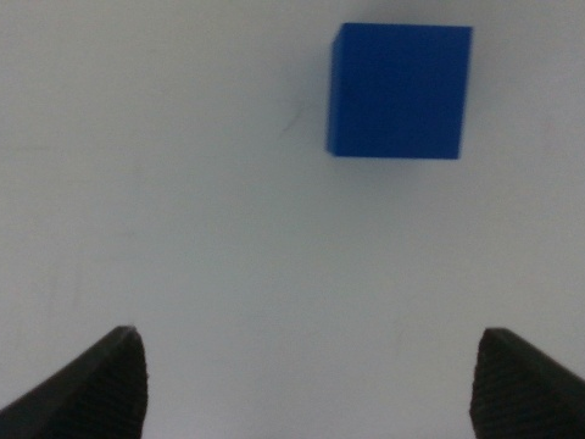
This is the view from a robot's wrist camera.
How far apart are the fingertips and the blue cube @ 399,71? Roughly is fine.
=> Close to 14 centimeters.
